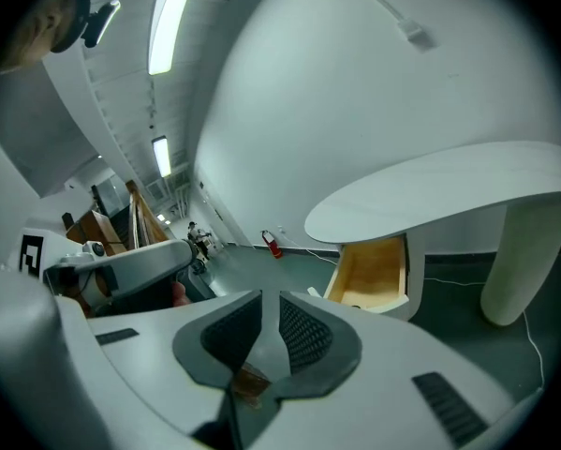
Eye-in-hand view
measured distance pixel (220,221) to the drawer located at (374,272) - 3.7 m
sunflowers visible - false
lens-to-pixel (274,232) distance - 2.0 m
